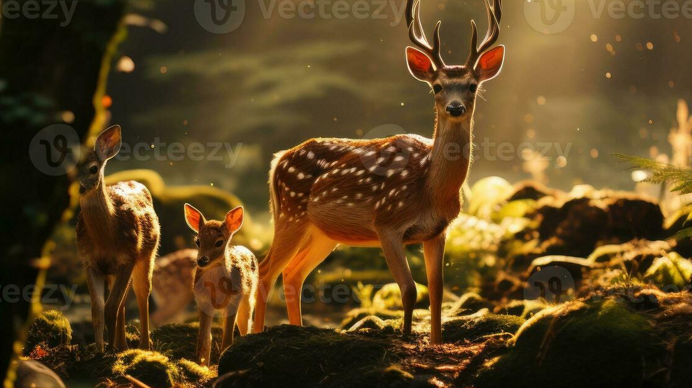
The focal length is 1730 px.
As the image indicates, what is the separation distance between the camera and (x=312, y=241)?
17.3 meters

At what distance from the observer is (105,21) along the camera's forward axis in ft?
26.3

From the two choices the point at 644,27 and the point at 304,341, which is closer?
the point at 304,341

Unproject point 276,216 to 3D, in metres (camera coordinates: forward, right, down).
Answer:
(17.41, -0.70, 0.23)

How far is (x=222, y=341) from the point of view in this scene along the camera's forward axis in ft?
51.6

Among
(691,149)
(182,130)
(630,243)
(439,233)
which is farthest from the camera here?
(182,130)

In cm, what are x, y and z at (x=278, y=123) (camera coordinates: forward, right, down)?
(5545, -216, -225)

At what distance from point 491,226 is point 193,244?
25.2 feet

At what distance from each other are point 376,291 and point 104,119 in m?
18.9

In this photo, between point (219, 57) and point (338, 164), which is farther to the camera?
point (219, 57)

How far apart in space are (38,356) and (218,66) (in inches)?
1650

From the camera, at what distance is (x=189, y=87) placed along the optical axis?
5590 cm

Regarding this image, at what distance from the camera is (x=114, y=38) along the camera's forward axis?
26.5 feet

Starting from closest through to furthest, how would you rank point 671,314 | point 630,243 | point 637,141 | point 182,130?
point 671,314
point 630,243
point 182,130
point 637,141

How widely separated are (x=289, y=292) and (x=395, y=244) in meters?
2.31

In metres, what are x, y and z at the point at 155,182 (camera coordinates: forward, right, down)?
(32.13, -3.55, -0.22)

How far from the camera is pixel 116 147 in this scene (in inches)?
593

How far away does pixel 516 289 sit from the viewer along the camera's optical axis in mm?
23079

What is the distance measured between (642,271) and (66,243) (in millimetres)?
14005

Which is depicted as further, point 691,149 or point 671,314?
point 691,149

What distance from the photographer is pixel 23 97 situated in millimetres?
7755

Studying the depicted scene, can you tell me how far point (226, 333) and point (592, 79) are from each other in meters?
54.3

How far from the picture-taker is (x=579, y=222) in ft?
79.2
